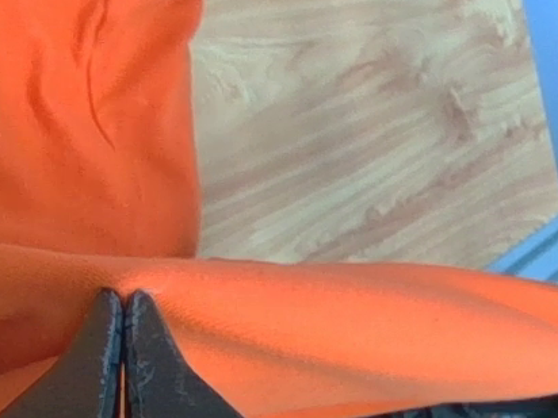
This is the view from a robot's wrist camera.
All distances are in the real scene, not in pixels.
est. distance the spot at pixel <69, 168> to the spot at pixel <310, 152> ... 19 centimetres.
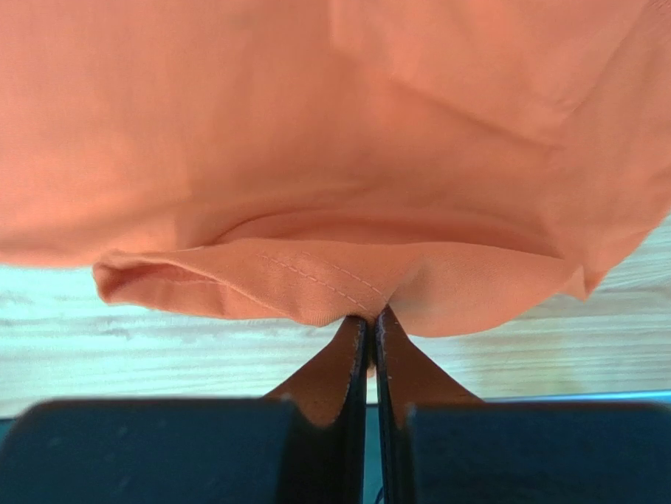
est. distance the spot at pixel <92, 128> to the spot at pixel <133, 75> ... 3 centimetres.
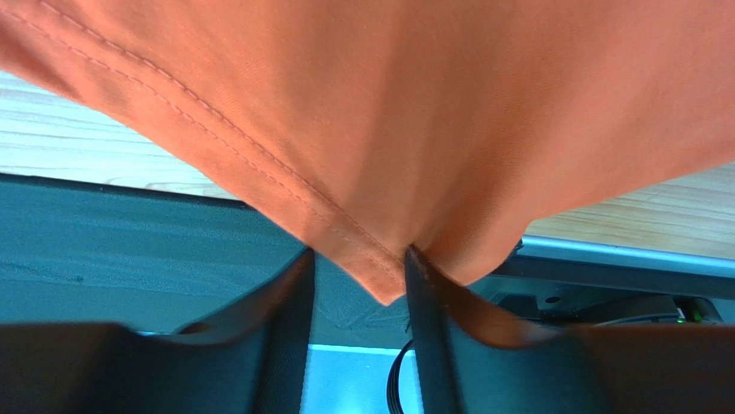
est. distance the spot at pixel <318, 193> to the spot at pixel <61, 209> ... 9 centimetres.
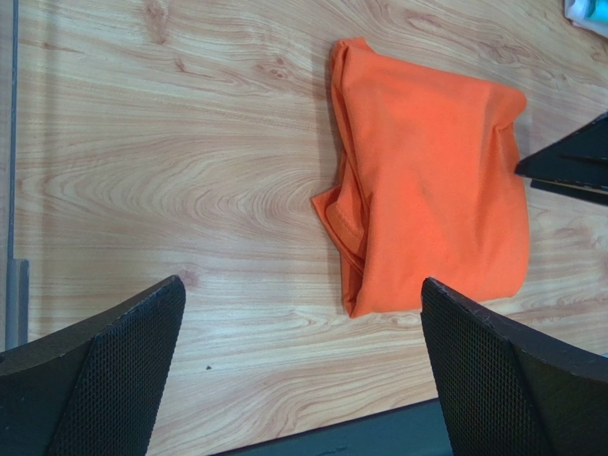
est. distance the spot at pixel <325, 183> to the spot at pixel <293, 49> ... 11 centimetres.
